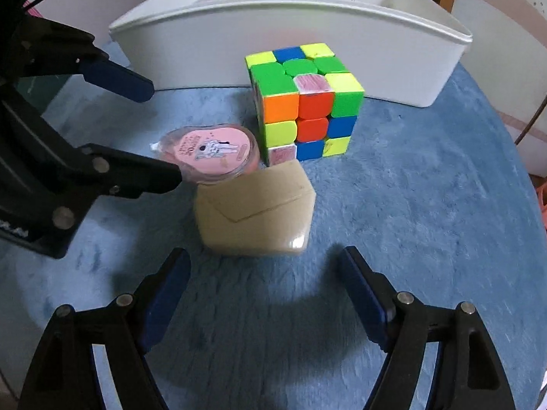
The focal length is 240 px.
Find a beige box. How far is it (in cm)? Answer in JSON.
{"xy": [261, 213], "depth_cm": 10.7}
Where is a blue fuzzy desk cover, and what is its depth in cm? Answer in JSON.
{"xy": [429, 190], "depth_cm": 12.8}
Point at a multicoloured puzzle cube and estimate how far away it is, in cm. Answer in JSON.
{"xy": [308, 97], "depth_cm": 10.5}
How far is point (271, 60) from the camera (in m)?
0.123
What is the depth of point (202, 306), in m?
0.107
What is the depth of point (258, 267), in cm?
11.5
